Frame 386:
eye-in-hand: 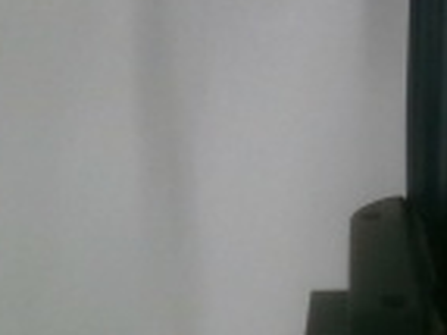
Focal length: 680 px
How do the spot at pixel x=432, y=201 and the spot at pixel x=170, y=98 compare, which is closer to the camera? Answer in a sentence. The nearer one is the spot at pixel x=432, y=201.
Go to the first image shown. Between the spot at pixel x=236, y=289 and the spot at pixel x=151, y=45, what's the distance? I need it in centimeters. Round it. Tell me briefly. Looks like 7 cm.
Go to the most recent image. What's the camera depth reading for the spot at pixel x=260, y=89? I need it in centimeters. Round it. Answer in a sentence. It's roughly 18 cm from the lens.
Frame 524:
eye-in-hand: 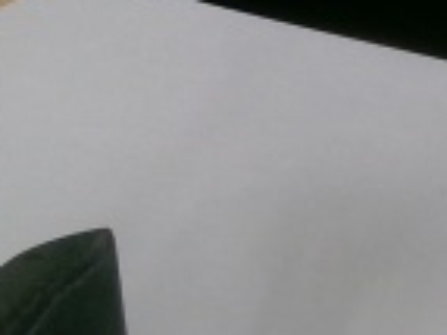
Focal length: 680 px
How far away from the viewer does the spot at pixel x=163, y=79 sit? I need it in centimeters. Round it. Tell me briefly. Maybe 45 cm.
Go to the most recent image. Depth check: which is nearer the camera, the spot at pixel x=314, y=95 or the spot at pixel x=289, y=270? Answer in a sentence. The spot at pixel x=289, y=270 sits closer.
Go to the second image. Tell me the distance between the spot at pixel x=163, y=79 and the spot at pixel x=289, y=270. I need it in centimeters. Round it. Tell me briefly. About 19 cm.
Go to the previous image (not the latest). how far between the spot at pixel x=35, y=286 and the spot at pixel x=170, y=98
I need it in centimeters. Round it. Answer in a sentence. I'd say 6 cm.
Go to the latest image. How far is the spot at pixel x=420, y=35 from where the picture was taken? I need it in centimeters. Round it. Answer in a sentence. The camera is 117 cm from the spot at pixel x=420, y=35.
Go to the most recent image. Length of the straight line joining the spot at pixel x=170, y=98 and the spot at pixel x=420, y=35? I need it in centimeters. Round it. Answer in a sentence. They're about 86 cm apart.
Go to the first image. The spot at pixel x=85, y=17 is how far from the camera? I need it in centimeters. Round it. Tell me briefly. Depth: 18 cm.
